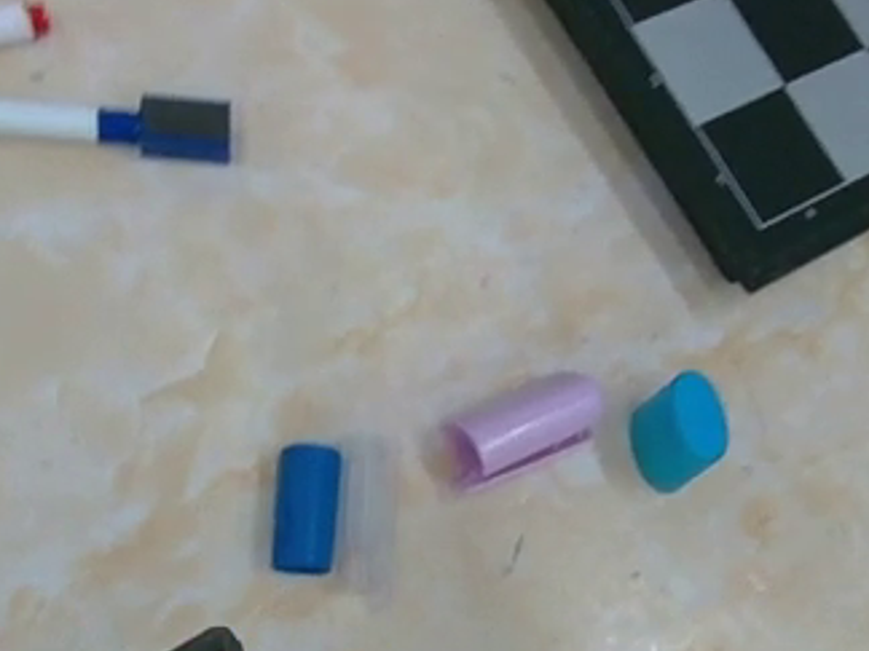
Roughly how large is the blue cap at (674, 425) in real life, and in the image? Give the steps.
Actual span ~ 2.5 cm
Edge pixels: (653, 397), (707, 470)
Span in pixels = sqrt((707 - 653)**2 + (470 - 397)**2) = 91 px
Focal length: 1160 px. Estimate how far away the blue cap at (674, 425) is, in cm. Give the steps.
Distance = focal length * actual span / span in pixels = 1160 * 2.5 / 91 = 31.9 cm
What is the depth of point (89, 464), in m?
0.283
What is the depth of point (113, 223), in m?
0.300
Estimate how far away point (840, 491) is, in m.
0.347
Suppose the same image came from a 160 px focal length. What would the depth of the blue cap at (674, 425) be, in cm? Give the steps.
Distance = focal length * actual span / span in pixels = 160 * 2.5 / 91 = 4.4 cm
